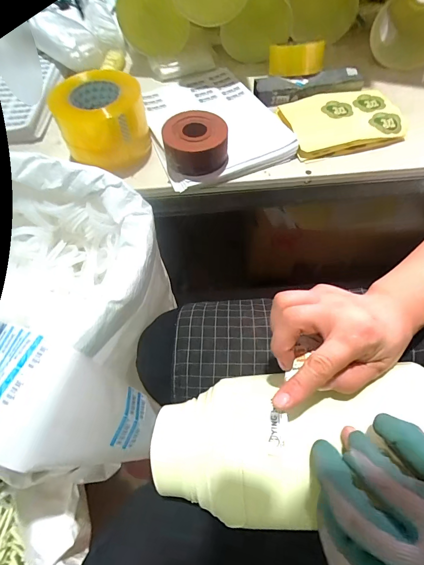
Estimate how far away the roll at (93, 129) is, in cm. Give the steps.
Endpoints: (111, 69), (111, 172)
Physical size ≈ 16.8 cm
Apparent size = 172 - 69 = 103 px
Focal length ≈ 310 px
Depth = focal length × physical size / apparent size = 310 × 16.8 / 103 = 50.6 cm
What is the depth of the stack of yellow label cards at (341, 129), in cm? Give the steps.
Endpoints: (292, 132), (400, 111)
Physical size ≈ 19.2 cm
Apparent size = √((400 - 292)² + (132 - 111)²) = 110 px
Depth = focal length × physical size / apparent size = 310 × 19.2 / 110 = 54.1 cm
